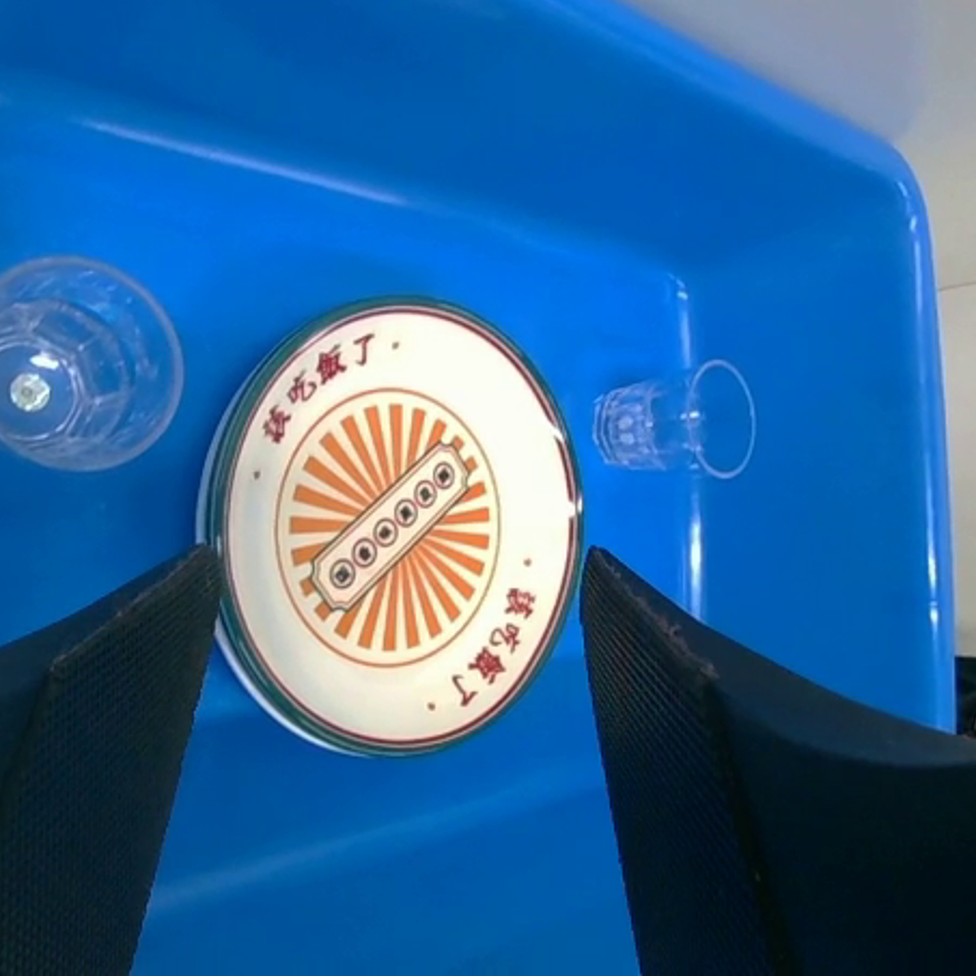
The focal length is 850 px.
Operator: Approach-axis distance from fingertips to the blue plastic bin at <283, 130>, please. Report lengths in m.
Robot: 0.249 meters in the pointing direction.
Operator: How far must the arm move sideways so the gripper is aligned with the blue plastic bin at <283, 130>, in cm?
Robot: 5.7 centimeters to the left, approximately.
